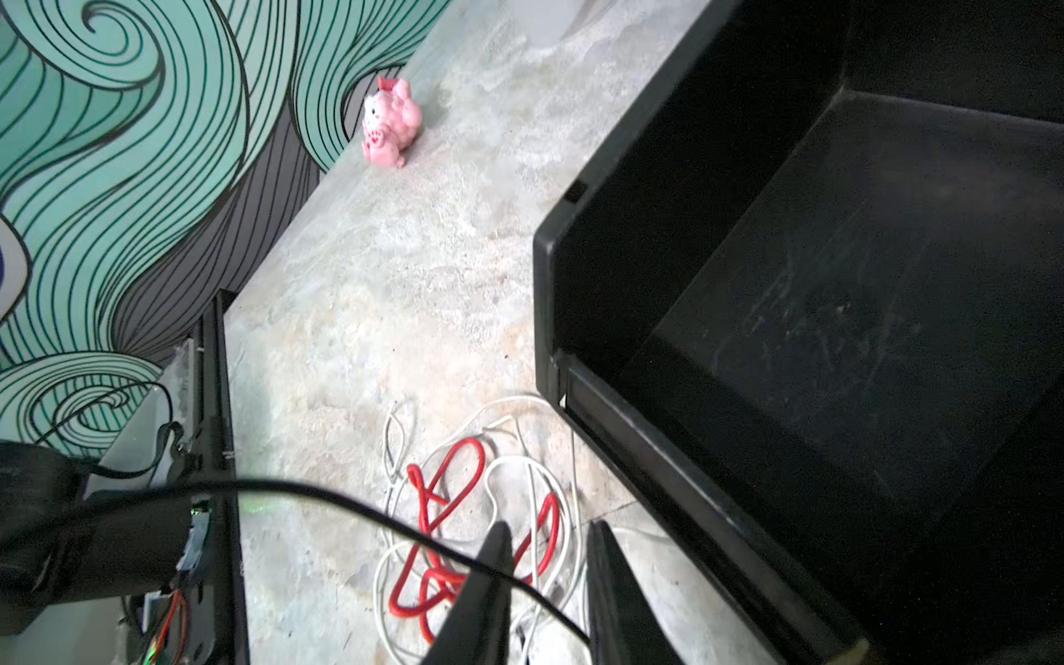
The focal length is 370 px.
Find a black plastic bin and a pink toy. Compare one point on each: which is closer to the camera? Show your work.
Black plastic bin: at (799, 245), depth ~ 14.2 cm
Pink toy: at (389, 118), depth ~ 31.4 cm
Compare the depths: 14.2 < 31.4
Answer: black plastic bin
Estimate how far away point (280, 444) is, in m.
0.287
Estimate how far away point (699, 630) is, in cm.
12.1
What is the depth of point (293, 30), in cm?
40.2
